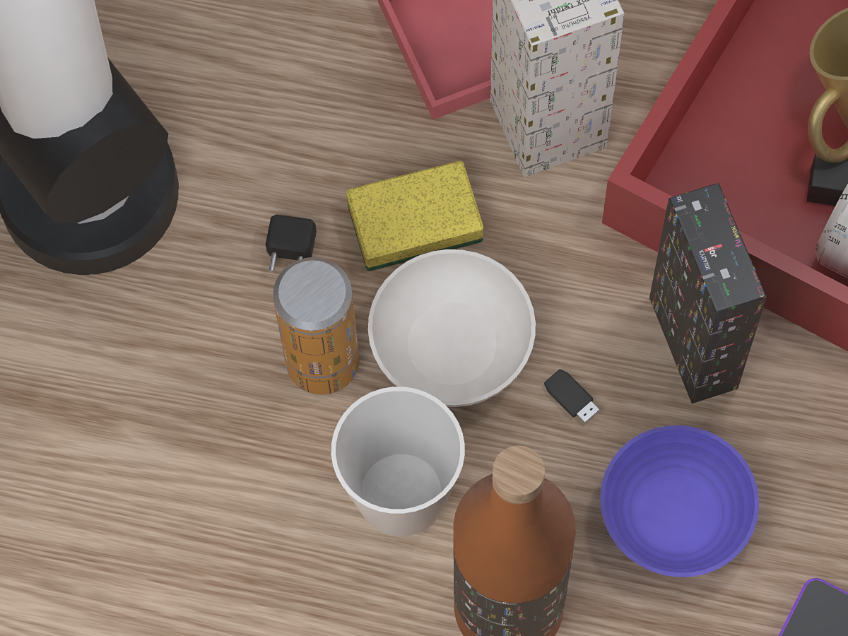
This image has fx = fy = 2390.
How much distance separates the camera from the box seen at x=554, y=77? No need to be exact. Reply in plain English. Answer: It's about 1.6 m away.
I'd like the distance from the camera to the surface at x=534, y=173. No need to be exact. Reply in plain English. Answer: 1.8 m or so.
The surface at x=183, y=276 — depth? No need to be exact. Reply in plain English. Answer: 1.7 m or so.
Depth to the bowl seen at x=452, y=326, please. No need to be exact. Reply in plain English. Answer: The depth is 1.7 m.
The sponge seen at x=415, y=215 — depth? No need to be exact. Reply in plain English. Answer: Roughly 1.7 m from the viewpoint.
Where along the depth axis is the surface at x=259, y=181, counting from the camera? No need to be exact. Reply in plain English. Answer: Approximately 1.8 m.
